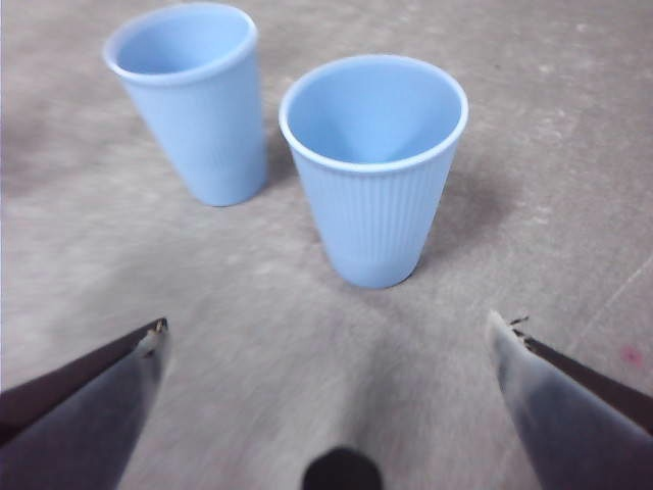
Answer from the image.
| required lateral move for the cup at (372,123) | right |
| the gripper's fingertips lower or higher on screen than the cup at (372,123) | lower |
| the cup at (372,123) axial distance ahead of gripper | 13.8 cm |
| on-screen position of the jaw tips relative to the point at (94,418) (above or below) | above |
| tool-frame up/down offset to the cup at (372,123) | 4.3 cm up |
